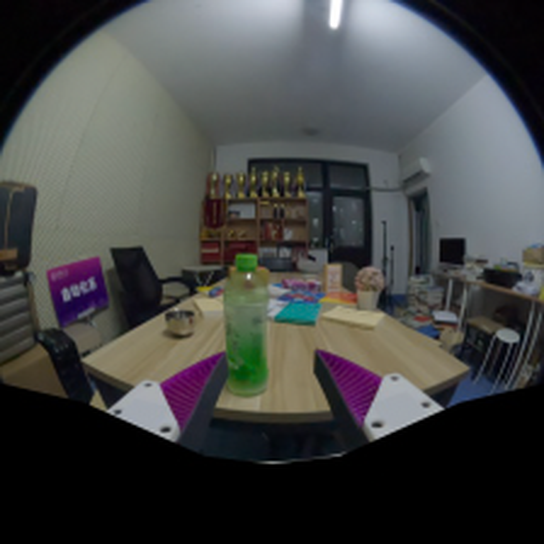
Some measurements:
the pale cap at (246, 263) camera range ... 0.3 metres
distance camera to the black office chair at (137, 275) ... 1.5 metres
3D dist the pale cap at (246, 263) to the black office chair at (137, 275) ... 1.6 metres
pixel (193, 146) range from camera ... 2.7 metres
